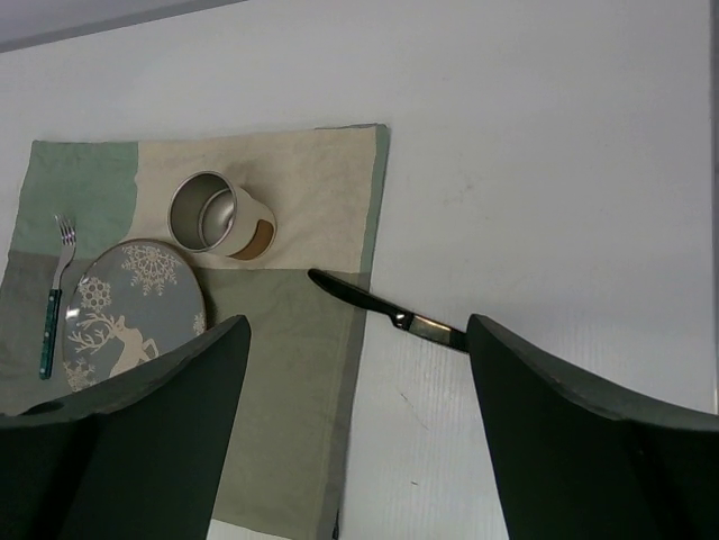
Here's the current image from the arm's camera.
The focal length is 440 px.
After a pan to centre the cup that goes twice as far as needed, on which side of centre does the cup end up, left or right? Right.
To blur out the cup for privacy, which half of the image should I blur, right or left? Left.
